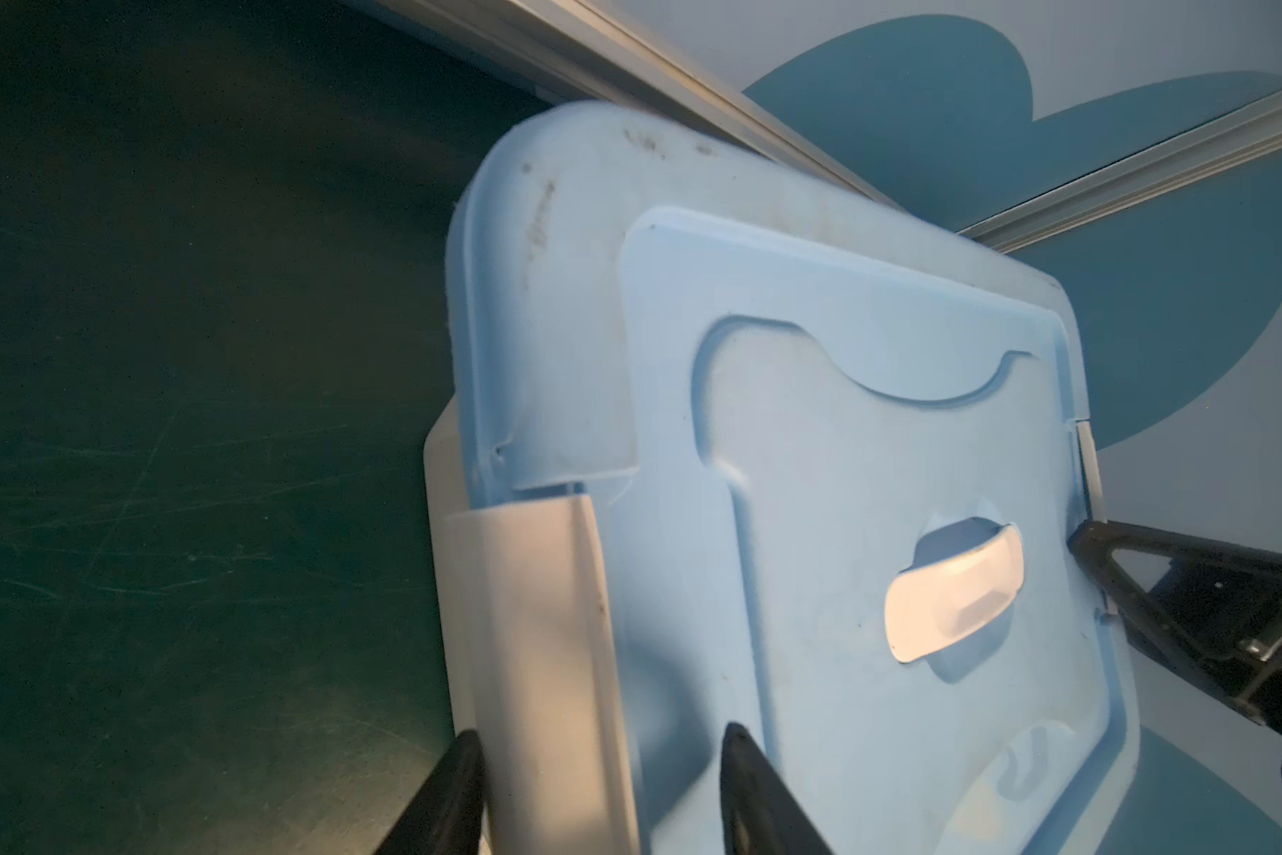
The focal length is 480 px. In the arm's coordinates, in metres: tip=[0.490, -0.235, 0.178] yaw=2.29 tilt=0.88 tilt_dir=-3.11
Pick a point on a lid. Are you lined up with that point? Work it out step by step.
Lid: pixel (795, 378)
Where the gripper would land if it went straight down: (598, 746)
Error right in the image ≈ 0.052 m
Error up in the image ≈ 0.076 m
Image right, in the arm's axes = (cos(yaw), sin(yaw)) = (cos(2.29), sin(2.29)) = (-0.659, 0.752)
Image up, in the arm's axes = (-sin(yaw), cos(yaw)) = (-0.752, -0.659)
Move = error right * image right + error up * image up = 0.052 * (-0.659, 0.752) + 0.076 * (-0.752, -0.659) = (-0.091, -0.011) m
Goal = tip + move = (0.490, -0.235) + (-0.091, -0.011) = (0.399, -0.246) m
Distance to move = sqrt((-0.091)^2 + (-0.011)^2) = 0.092 m
Lined up (within 0.02 m)? 0.092 >= 0.02, so no
